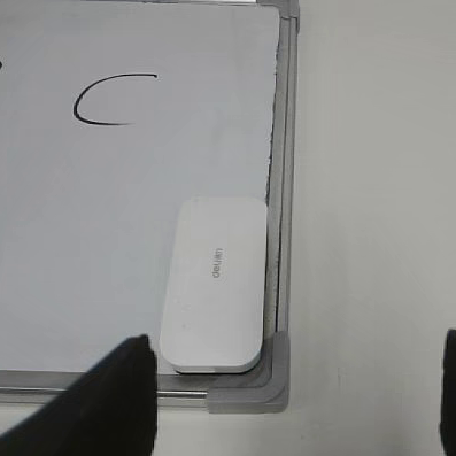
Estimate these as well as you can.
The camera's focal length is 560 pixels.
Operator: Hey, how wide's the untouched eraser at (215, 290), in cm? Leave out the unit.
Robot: 6.0
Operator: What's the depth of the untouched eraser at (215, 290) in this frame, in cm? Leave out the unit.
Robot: 34.9
